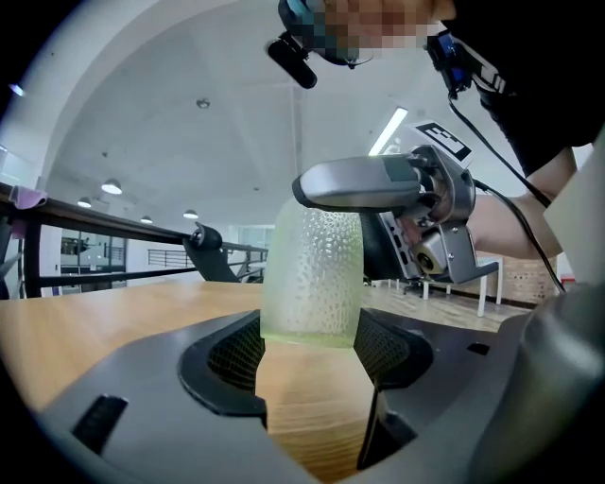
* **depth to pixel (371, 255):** 14.9 centimetres
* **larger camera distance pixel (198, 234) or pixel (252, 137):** Pixel (252, 137)
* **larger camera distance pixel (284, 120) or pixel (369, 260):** Pixel (284, 120)
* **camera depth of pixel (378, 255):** 14.6 centimetres
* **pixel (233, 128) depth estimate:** 227.8 centimetres
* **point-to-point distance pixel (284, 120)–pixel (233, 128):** 106.2 centimetres
